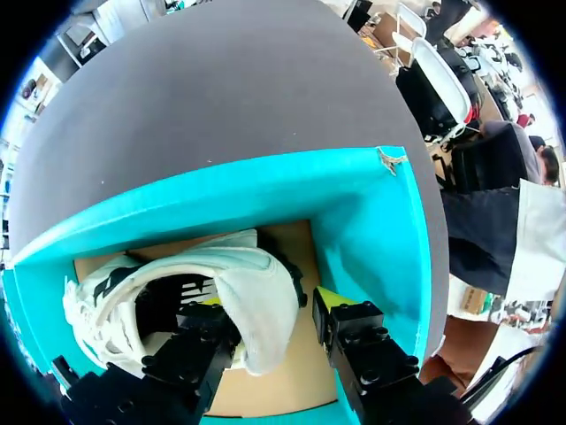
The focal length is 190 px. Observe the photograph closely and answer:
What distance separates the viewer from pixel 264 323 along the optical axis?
62mm

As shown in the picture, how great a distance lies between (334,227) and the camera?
0.407 ft

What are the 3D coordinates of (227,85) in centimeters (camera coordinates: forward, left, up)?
(19.6, 7.1, 17.4)

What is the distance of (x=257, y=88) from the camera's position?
200 millimetres

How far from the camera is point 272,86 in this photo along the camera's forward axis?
7.98 inches

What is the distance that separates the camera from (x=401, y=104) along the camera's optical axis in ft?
0.754

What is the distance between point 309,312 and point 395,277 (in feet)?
0.453

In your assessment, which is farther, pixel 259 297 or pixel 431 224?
pixel 431 224

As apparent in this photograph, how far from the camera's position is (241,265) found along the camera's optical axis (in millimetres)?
82

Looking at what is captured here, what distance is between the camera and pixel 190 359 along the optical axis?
0.153ft

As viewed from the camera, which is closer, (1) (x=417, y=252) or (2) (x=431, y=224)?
(1) (x=417, y=252)

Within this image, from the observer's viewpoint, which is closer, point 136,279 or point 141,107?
point 136,279

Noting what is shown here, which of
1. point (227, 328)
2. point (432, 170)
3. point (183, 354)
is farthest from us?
point (432, 170)

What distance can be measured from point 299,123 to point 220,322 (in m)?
0.210

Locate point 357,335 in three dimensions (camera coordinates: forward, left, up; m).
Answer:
(0.064, -0.033, -0.051)

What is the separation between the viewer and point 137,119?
178mm

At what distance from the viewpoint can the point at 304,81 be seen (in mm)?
209

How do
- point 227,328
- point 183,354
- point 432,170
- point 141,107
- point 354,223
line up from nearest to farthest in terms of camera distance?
point 183,354
point 227,328
point 354,223
point 141,107
point 432,170

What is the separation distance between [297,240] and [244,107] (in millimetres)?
167

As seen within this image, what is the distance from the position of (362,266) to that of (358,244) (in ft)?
0.040

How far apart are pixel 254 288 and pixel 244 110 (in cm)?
20.2

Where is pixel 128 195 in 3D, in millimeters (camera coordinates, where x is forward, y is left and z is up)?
(42, 46, 7)

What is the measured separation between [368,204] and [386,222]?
0.014 metres
